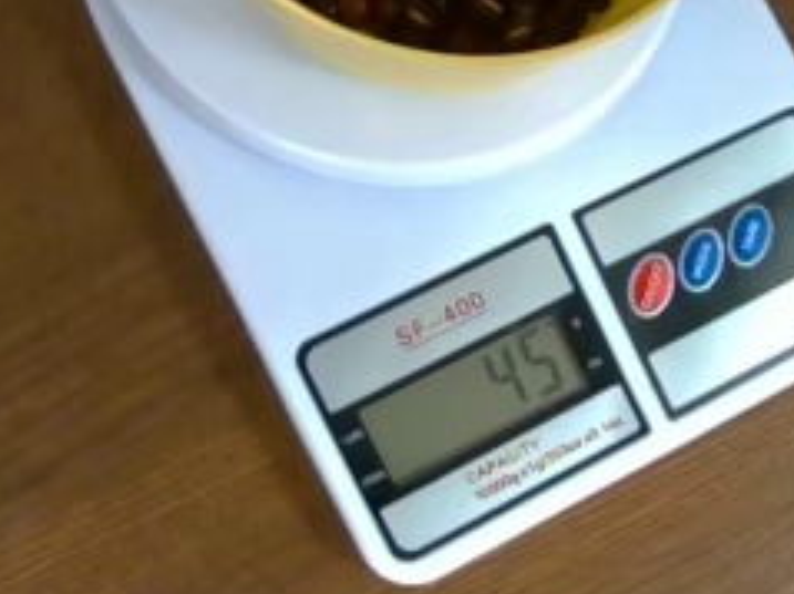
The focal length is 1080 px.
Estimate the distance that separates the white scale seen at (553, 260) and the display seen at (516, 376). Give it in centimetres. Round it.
3 cm
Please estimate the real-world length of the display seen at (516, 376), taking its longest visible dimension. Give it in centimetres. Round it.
5 cm
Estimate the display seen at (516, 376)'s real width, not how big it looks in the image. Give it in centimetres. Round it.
2 cm
